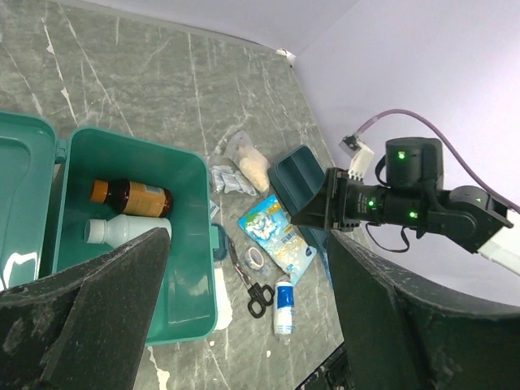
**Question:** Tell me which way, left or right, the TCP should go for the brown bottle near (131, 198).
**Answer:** Easy: left.

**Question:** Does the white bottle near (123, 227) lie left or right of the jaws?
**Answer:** For the white bottle near (123, 227), it's left.

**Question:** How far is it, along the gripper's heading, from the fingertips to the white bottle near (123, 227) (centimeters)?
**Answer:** 13.7 cm ahead.

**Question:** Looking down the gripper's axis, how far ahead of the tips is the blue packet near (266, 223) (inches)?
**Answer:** About 10.4 in, forward only.

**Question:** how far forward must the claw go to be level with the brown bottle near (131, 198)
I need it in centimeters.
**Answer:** I'd say 17.7 cm.

